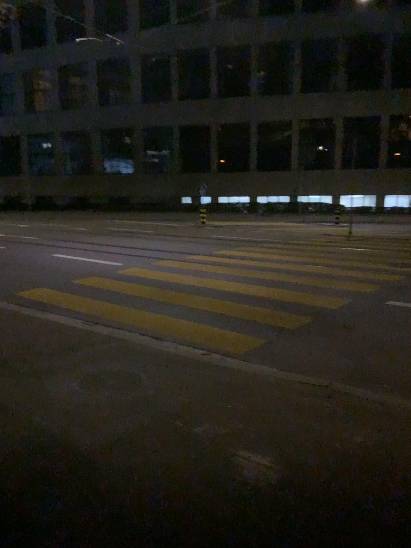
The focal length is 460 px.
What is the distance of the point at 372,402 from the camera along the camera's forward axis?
10.9 feet

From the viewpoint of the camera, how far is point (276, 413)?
3.20m

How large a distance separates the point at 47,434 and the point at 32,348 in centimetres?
189

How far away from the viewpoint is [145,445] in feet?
9.25

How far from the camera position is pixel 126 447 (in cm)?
280

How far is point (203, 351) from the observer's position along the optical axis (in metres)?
4.76

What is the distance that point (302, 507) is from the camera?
7.21ft

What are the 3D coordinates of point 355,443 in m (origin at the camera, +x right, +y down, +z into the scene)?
(0.91, 1.06, 2.76)

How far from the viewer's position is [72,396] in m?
3.57

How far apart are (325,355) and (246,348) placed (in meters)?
0.81

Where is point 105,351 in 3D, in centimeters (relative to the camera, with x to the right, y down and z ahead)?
(-103, 86, 472)

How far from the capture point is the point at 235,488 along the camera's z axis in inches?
93.3

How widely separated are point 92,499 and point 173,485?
1.36 feet

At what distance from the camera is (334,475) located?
2451 millimetres

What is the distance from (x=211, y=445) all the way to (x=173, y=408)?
59cm

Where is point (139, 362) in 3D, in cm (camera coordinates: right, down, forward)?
(-63, 90, 441)
